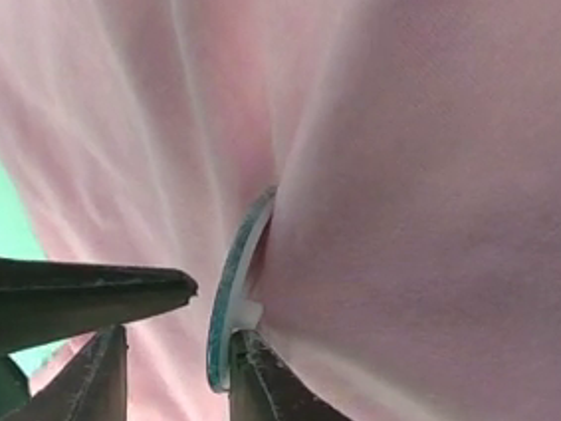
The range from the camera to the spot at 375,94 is 13.7 centimetres.
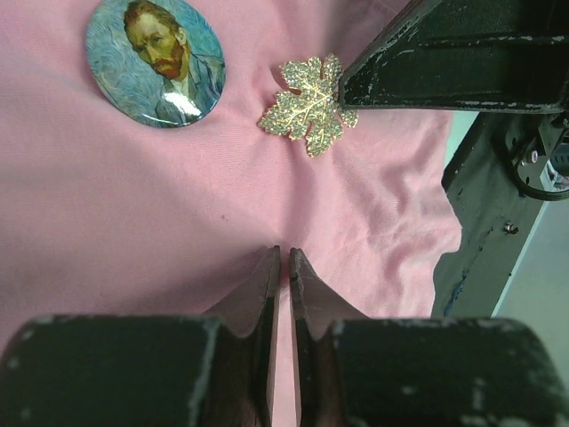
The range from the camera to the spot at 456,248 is 20.8 centimetres.
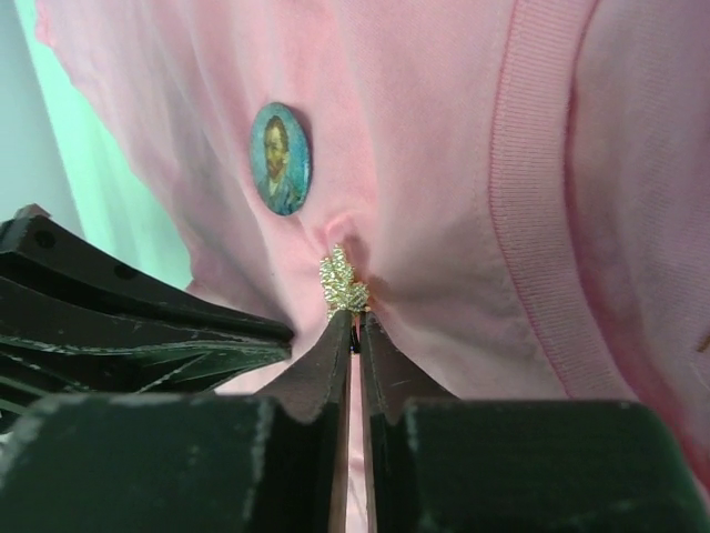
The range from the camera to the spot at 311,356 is 10.0 centimetres.
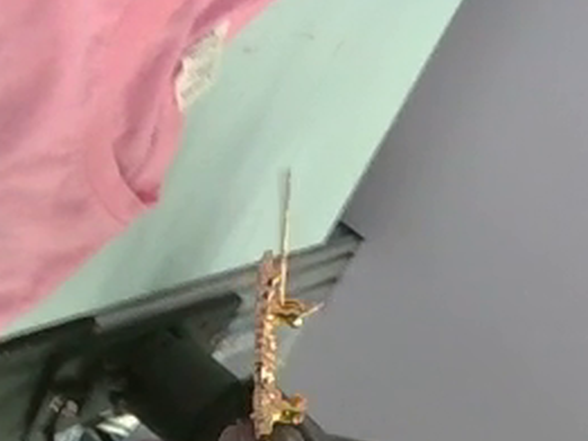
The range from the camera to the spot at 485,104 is 74.4 centimetres.
